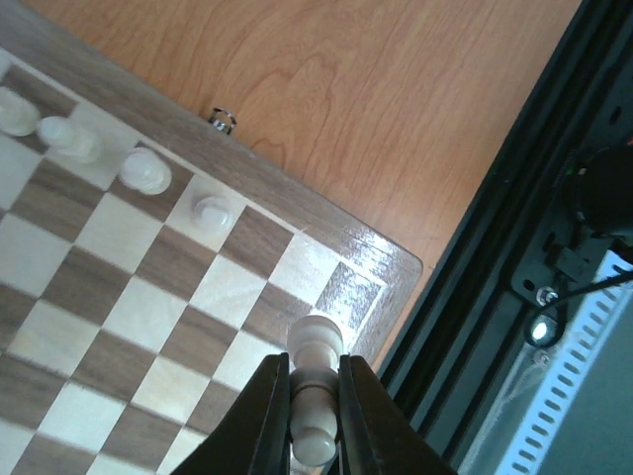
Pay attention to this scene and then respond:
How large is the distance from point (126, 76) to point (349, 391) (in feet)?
0.601

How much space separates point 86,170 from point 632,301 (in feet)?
1.345

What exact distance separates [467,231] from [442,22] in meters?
0.148

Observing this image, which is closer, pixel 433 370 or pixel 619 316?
pixel 433 370

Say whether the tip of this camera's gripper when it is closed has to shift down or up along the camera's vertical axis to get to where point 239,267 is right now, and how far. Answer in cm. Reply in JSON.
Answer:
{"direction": "up", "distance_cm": 1.9}

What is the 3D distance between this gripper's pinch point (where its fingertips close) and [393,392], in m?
0.213

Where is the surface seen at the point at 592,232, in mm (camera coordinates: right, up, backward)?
(210, 6, -286)

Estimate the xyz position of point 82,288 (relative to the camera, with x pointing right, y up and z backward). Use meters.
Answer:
(-0.111, -0.024, -0.186)

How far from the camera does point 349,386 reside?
74 mm

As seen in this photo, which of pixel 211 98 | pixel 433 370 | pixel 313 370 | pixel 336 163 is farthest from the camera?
pixel 433 370

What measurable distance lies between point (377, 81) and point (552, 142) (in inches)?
5.81

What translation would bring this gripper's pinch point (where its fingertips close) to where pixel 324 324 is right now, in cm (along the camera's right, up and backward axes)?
(0.3, 1.0, -1.5)

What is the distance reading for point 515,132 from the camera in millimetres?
283

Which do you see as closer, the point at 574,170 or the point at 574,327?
the point at 574,170

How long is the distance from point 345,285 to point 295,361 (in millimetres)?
127

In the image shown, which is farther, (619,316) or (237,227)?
(619,316)

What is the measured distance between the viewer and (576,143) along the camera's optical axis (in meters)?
0.287

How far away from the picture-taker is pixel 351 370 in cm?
8.1

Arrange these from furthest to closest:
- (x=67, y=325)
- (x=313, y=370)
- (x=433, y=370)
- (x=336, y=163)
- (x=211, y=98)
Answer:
(x=433, y=370)
(x=336, y=163)
(x=211, y=98)
(x=67, y=325)
(x=313, y=370)

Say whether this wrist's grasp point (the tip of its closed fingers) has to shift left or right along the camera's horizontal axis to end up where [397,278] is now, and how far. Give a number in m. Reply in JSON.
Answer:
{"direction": "right", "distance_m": 0.050}

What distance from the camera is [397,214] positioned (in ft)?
0.840

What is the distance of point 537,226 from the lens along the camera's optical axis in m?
0.277

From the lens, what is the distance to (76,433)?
7.43 inches

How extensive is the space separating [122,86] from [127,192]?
5.1cm

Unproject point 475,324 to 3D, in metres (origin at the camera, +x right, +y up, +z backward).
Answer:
(0.118, -0.061, -0.280)

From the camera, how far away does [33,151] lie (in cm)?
17.7

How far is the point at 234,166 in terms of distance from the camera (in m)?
0.202
